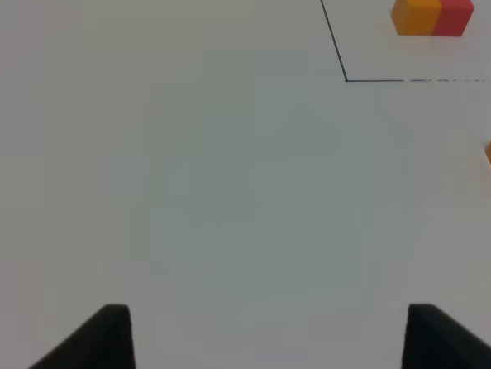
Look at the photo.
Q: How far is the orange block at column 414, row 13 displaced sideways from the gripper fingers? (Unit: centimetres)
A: right 14.5
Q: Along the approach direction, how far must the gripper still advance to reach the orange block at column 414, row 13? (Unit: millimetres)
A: 406
